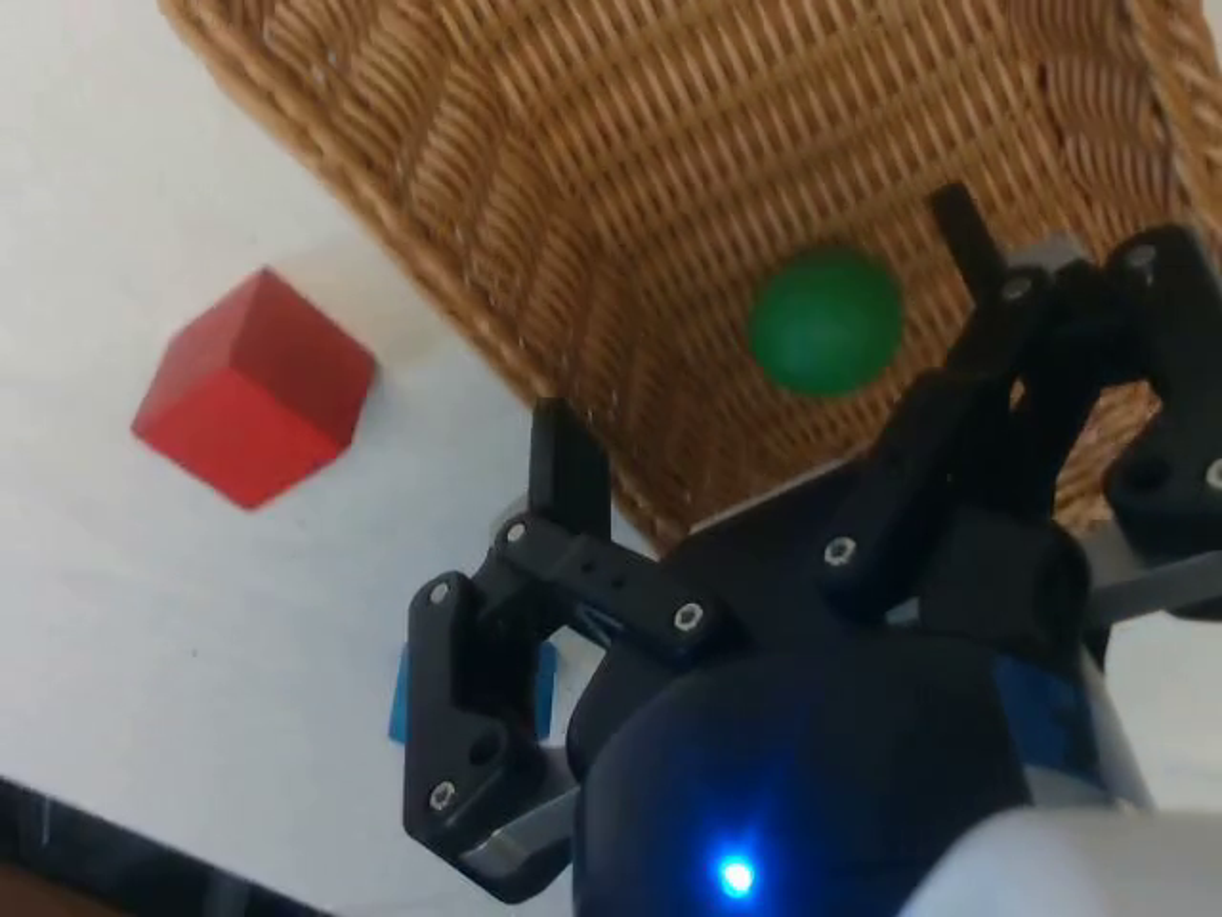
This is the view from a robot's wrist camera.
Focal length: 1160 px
Guess how far the small green ball is from the lens. (Unit: cm) Format: JSON
Answer: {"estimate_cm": 31.1}
camera to the red cube distance pls
(Unit: cm) Format: JSON
Answer: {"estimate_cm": 35.2}
Teleop here, how wide is the small green ball so I can set the jaws? (Unit: cm) Format: JSON
Answer: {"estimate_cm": 4.2}
If you measured straight from the red cube @ x=256, y=396 to the wicker basket @ x=587, y=172 with a ruler, what would you get? (Unit: cm) Format: JSON
Answer: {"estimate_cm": 12.0}
